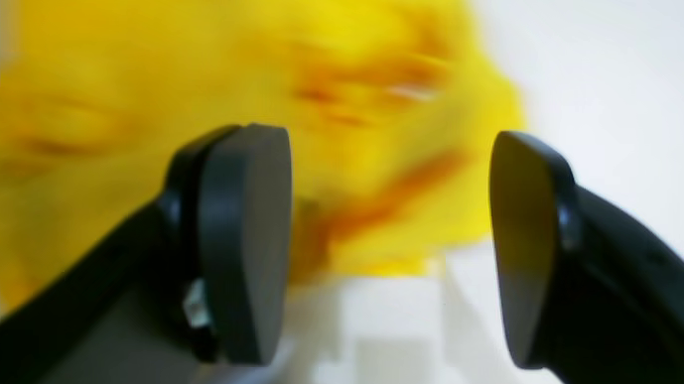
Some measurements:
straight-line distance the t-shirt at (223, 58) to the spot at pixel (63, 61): 9.1 cm.
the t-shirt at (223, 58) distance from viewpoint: 27.1 cm.
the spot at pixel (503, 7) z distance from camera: 24.5 cm.
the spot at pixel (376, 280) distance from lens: 25.4 cm.
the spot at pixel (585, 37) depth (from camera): 23.6 cm.
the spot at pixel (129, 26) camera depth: 28.7 cm.
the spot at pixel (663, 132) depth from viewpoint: 22.4 cm.
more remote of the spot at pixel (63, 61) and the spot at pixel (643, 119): The spot at pixel (63, 61).
